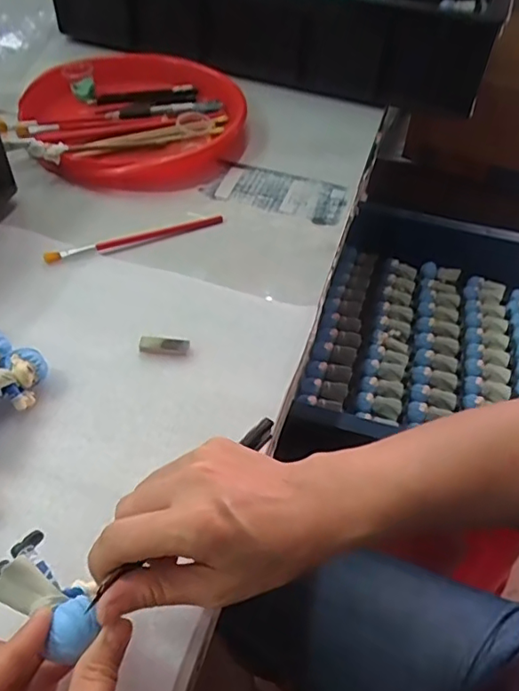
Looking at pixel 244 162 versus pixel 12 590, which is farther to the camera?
pixel 244 162

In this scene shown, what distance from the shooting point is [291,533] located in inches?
10.15

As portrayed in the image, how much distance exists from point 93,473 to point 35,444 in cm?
4.7

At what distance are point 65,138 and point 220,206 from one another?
212mm

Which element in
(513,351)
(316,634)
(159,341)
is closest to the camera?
(159,341)

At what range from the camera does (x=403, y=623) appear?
470 millimetres

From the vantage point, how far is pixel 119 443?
367mm

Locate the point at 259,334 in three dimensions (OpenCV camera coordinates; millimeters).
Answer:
(0, -9, 436)

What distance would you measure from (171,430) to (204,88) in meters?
0.500

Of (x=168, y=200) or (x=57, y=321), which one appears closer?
(x=57, y=321)

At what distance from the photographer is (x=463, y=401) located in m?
0.685

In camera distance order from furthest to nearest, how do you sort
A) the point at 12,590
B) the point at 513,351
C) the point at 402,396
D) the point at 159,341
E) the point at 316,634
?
the point at 513,351
the point at 402,396
the point at 316,634
the point at 159,341
the point at 12,590

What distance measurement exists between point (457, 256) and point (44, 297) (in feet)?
2.028

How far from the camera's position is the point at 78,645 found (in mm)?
244

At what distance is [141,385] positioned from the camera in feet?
1.312

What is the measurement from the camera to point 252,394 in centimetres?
39.5

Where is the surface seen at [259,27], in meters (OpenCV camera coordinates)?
(0.001, -0.444, 0.774)

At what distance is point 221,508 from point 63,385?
20.2 cm

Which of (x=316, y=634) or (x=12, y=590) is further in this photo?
(x=316, y=634)

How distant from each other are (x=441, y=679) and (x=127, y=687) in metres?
0.292

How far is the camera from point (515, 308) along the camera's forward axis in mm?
806

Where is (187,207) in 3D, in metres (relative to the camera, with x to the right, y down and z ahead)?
(-0.073, -0.140, 0.562)

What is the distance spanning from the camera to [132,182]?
1.976 feet
